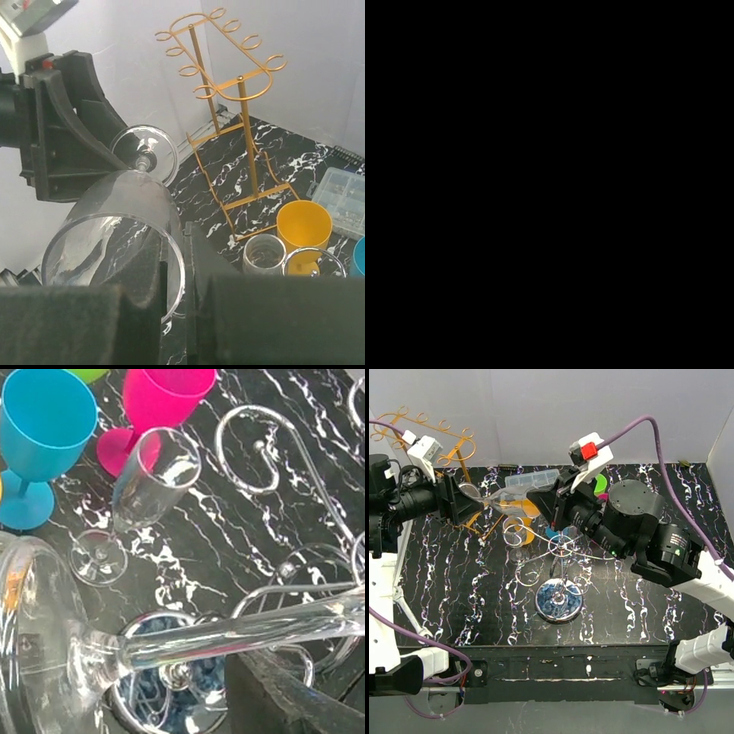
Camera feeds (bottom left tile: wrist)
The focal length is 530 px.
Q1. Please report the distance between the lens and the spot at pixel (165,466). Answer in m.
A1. 0.446 m

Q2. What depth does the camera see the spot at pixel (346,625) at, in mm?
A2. 126 mm

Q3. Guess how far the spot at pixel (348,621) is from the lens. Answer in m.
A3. 0.125 m

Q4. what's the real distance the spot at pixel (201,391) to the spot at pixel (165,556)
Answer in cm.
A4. 18.9 cm

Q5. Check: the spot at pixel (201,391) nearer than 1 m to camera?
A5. Yes

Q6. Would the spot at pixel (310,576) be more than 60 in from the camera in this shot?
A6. No

